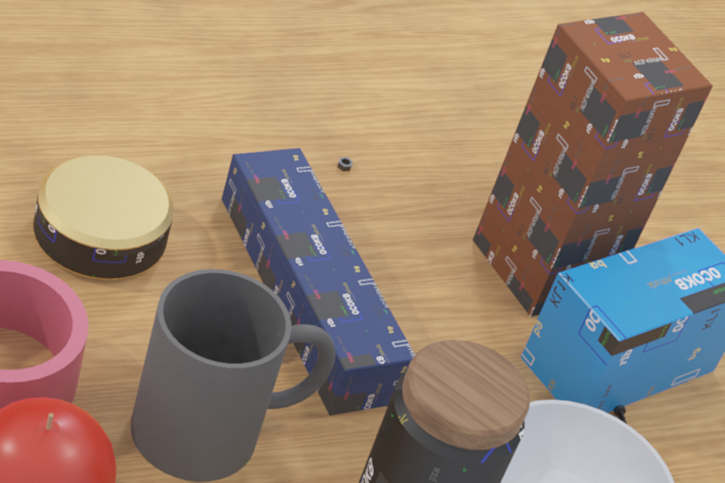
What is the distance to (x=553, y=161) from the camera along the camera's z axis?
3.547ft

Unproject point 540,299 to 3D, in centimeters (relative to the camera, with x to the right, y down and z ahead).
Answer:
(11.7, 3.8, 112.4)

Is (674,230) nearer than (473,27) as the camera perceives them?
Yes

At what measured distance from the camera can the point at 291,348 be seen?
3.479ft

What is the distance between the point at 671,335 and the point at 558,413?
9.0cm

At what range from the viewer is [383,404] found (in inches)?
40.96

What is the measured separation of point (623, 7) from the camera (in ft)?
4.736

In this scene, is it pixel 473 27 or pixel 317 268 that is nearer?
pixel 317 268

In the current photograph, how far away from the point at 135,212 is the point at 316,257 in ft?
0.380

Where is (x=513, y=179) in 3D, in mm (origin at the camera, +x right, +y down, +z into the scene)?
(99, -40, 1122)

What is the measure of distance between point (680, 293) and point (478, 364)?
0.226m

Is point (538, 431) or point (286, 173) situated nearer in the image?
point (538, 431)

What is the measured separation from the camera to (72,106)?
117.6 centimetres

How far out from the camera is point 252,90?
1.238 metres

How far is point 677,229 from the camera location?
1.241 metres

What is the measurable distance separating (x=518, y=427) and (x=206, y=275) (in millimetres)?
200

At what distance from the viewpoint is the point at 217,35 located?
1.275 metres
